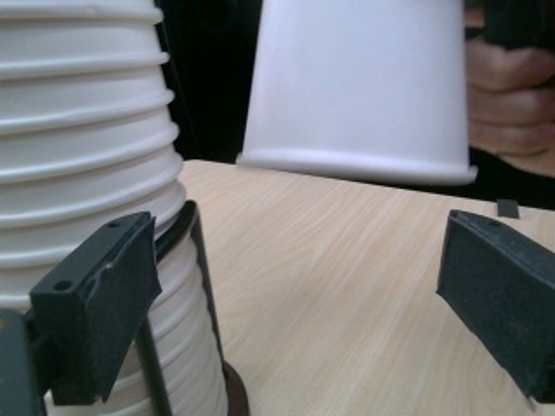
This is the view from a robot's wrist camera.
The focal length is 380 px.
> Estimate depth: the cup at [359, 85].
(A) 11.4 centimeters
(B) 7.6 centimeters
A
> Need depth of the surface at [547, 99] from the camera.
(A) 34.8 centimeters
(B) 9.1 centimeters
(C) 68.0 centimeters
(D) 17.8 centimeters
D
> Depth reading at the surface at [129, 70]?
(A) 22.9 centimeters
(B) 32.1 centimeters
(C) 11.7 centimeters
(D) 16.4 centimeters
C
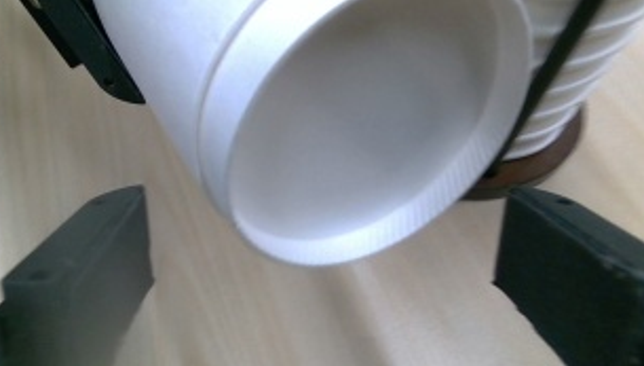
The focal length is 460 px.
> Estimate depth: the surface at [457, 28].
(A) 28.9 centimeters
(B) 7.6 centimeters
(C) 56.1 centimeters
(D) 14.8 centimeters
B
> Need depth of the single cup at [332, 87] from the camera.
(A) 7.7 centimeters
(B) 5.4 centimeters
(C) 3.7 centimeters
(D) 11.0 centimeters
A
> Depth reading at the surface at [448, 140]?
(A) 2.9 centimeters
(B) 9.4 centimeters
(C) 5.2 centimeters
B
